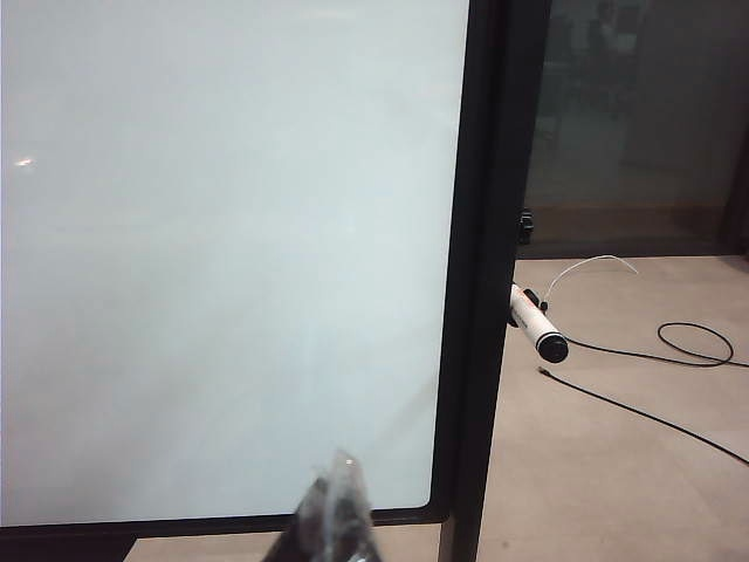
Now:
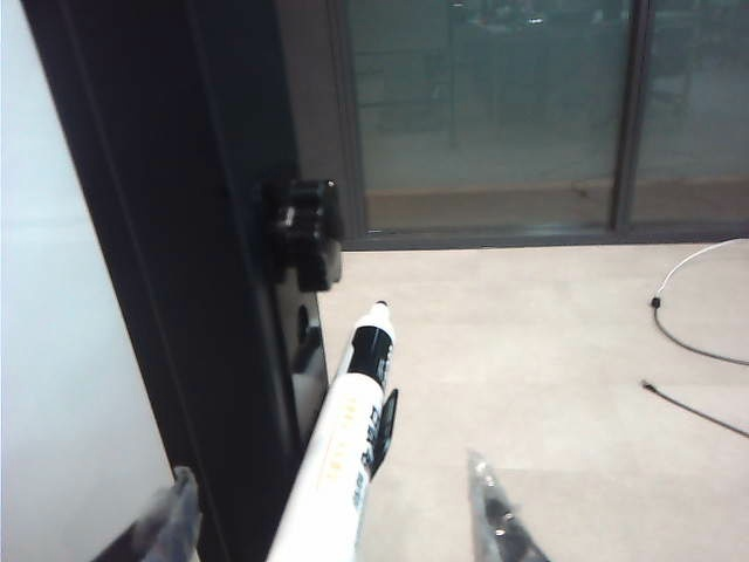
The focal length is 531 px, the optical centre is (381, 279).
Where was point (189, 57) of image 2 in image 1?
[521, 167]
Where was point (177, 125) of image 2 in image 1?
[511, 184]
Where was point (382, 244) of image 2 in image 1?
hidden
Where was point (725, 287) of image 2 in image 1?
[594, 292]
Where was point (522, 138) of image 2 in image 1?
hidden
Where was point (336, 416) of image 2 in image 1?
[513, 287]
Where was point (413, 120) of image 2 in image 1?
hidden
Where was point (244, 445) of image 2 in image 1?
[495, 291]
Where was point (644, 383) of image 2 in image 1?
[540, 369]
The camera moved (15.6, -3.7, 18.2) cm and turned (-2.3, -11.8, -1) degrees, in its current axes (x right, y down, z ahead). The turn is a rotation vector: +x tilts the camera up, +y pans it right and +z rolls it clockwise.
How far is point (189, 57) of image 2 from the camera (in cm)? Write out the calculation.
In image 1: (521, 167)
Lens distortion: small
With the camera's turn undone = (521, 167) rotated by (2.3, 11.8, 1) degrees = (651, 138)
Shift in x = 651 - 189 = 462 px
Pixels from centre = 651 - 381 = 270 px
Depth = (focal length * move right - pixels from centre * move ahead) / shift = (531 * 15.6 - 270 * 18.2) / 462 = (8283.6 - 4914) / 462 = 3369.6 / 462 = 7.3 cm
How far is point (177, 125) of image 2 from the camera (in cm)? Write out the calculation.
In image 1: (511, 184)
Lens distortion: small
With the camera's turn undone = (511, 184) rotated by (2.3, 11.8, 1) degrees = (639, 157)
Shift in x = 639 - 177 = 462 px
Pixels from centre = 639 - 381 = 258 px
Depth = (focal length * move right - pixels from centre * move ahead) / shift = (531 * 15.6 - 258 * 18.2) / 462 = (8283.6 - 4695.6) / 462 = 3588 / 462 = 7.8 cm
